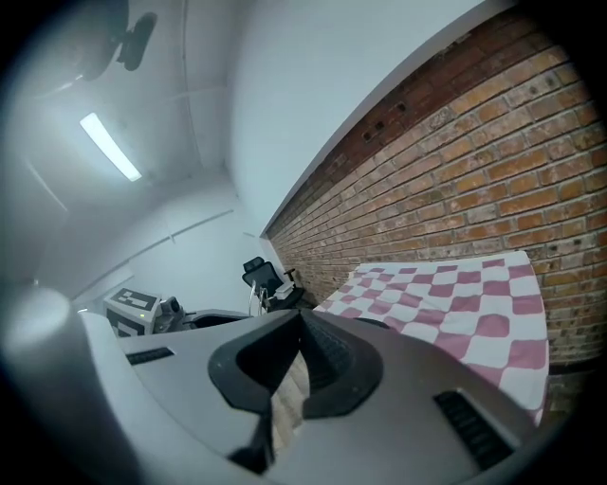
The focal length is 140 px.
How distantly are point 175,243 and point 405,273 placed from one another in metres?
3.022

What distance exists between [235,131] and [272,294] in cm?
217.7

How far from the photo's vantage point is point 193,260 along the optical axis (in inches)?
81.86

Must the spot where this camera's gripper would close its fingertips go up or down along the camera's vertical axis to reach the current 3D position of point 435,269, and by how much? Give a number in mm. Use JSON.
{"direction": "down", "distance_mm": 61}

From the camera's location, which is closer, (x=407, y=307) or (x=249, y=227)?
(x=407, y=307)

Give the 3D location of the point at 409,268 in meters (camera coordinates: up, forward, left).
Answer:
(-0.128, 0.582, -0.491)

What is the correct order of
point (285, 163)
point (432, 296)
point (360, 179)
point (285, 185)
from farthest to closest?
point (285, 185)
point (285, 163)
point (360, 179)
point (432, 296)

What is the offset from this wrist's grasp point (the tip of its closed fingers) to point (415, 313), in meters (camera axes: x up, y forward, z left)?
(-0.162, 0.233, -0.339)

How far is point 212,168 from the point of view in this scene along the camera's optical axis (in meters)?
2.376

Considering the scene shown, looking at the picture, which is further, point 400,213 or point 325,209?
point 325,209

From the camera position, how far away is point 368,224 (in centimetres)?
74.0

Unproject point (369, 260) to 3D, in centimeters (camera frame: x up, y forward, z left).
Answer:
(-12.2, 84.7, -40.3)

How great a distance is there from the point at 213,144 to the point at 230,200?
102.6 cm

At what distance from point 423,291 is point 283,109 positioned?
1.098 metres

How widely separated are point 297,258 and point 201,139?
2299mm

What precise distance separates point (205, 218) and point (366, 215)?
102.31 inches

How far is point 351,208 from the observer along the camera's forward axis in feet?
2.606

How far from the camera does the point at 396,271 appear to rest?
620 millimetres

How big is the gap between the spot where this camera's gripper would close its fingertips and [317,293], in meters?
1.811

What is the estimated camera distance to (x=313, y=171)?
35.31 inches

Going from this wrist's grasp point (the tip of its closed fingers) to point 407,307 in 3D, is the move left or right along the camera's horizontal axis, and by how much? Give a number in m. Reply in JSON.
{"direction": "right", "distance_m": 0.338}

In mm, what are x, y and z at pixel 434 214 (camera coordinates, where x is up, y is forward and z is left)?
(106, 445, -510)

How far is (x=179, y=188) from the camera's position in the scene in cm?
209.1

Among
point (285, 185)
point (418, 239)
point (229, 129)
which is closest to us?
point (418, 239)

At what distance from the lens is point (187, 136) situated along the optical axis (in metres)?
1.456

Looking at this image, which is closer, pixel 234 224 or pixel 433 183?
pixel 433 183

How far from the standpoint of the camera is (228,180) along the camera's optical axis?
8.102ft
